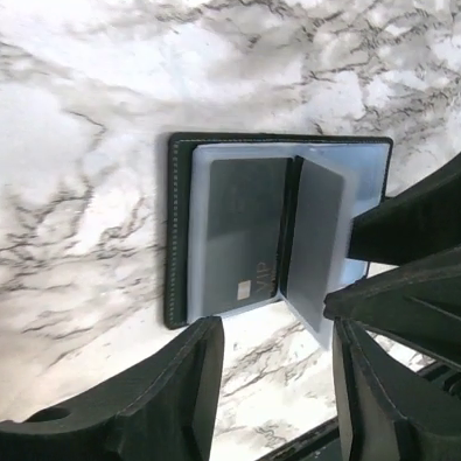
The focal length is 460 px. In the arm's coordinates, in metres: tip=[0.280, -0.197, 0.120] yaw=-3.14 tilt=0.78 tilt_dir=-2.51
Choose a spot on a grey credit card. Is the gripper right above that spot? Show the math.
Grey credit card: pixel (245, 188)
Going straight down, the gripper lands at: (147, 235)
Offset right in the image ~ 0.049 m
Offset up in the image ~ 0.018 m
Image right, in the arm's axes = (cos(yaw), sin(yaw)) = (cos(-3.14), sin(-3.14)) = (-1.000, -0.002)
Image up, in the arm's axes = (-sin(yaw), cos(yaw)) = (0.002, -1.000)
Move = offset right * image right + offset up * image up = 0.049 * (-1.000, -0.002) + 0.018 * (0.002, -1.000) = (-0.049, -0.018) m
Goal = tip + move = (0.280, -0.197) + (-0.049, -0.018) = (0.231, -0.215) m
Distance to move = sqrt((-0.049)**2 + (-0.018)**2) = 0.052 m
Lined up (within 0.02 m)? 0.052 >= 0.02, so no
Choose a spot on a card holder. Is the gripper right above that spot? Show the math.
Card holder: pixel (183, 205)
Going straight down, the gripper lands at: (147, 235)
Offset right in the image ~ 0.017 m
Offset up in the image ~ 0.014 m
Image right, in the arm's axes = (cos(yaw), sin(yaw)) = (cos(-3.14), sin(-3.14)) = (-1.000, -0.002)
Image up, in the arm's axes = (-sin(yaw), cos(yaw)) = (0.002, -1.000)
Move = offset right * image right + offset up * image up = 0.017 * (-1.000, -0.002) + 0.014 * (0.002, -1.000) = (-0.017, -0.014) m
Goal = tip + move = (0.280, -0.197) + (-0.017, -0.014) = (0.263, -0.211) m
Distance to move = sqrt((-0.017)**2 + (-0.014)**2) = 0.022 m
Lined up (within 0.02 m)? 0.022 >= 0.02, so no
